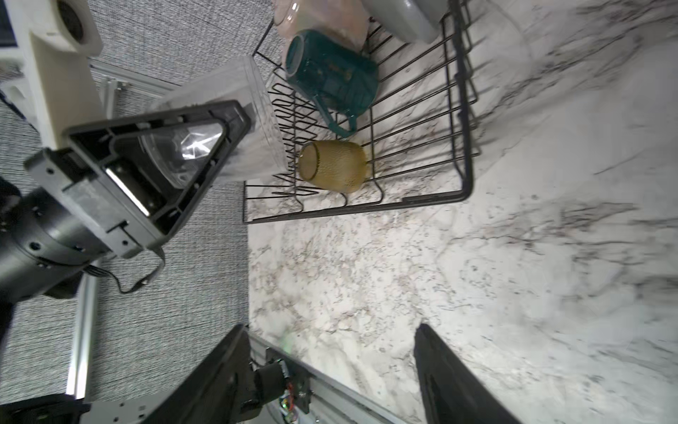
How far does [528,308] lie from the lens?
0.209 m

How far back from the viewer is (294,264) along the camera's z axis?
0.539 meters

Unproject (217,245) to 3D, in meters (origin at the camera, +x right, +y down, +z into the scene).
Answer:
(-0.380, 0.132, 0.806)

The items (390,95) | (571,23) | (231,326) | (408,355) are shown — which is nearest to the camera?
(571,23)

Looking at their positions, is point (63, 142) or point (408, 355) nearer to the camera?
point (63, 142)

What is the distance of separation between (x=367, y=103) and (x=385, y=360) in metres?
0.336

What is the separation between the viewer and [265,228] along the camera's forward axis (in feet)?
2.236

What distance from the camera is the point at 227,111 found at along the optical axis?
0.132 meters

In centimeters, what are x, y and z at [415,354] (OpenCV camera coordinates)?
(3.5, 5.7, 9.5)

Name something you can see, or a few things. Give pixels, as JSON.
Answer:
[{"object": "clear tumbler", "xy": [227, 95]}]

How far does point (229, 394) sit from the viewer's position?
0.079 metres

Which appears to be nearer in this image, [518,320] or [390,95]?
[518,320]

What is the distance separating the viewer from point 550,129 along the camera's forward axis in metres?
0.203

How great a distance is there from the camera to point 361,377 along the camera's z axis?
36.0 cm

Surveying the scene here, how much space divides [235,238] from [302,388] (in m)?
0.520

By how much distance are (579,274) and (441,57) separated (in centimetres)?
24.6

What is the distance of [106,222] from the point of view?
12.8cm

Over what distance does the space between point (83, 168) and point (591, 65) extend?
0.351 m
